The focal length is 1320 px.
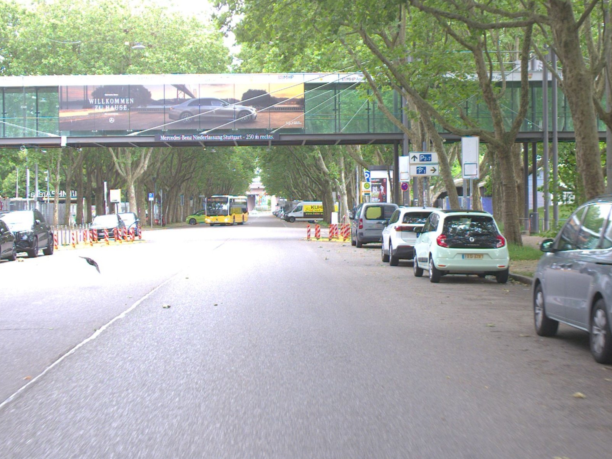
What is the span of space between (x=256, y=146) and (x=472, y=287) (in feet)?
141

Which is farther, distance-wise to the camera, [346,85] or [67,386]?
[346,85]

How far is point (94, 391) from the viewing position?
36.1 feet

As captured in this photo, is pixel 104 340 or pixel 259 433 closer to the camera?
pixel 259 433

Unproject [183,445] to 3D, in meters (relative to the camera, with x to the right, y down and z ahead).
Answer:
(-0.79, 1.39, 8.50)

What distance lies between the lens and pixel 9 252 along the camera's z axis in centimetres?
4200

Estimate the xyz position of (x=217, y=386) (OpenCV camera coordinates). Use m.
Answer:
(-0.77, 1.34, 11.37)

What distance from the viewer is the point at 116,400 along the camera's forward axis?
412 inches

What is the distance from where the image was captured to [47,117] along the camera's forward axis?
64.5 meters

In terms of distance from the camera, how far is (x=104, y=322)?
17.5 meters

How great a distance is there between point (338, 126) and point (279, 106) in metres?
3.04

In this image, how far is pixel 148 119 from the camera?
64.4 metres

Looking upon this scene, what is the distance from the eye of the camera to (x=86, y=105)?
211 feet

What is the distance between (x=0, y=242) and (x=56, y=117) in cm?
2344

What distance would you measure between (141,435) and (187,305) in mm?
11840

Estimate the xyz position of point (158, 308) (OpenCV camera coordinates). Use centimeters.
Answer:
(-223, 118, 1991)

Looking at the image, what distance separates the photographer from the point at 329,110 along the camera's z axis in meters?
64.6

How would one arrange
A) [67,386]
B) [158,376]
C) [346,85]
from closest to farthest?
[67,386] → [158,376] → [346,85]

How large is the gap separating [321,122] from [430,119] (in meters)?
16.3

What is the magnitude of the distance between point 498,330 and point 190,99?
160 ft

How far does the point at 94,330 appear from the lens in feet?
53.7

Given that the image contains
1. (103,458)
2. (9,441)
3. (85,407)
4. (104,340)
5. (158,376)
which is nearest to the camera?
(103,458)

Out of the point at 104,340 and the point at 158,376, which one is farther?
the point at 104,340
